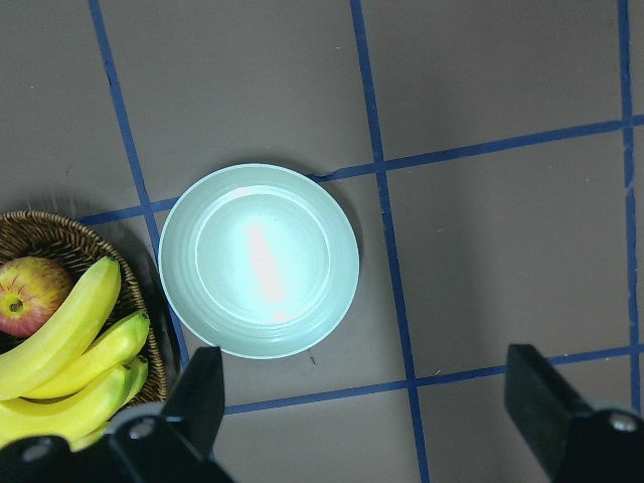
1. Distance of the pale mint plate at (260, 266) from the gripper fingertips? Tell me briefly.
32.9 centimetres in a straight line.
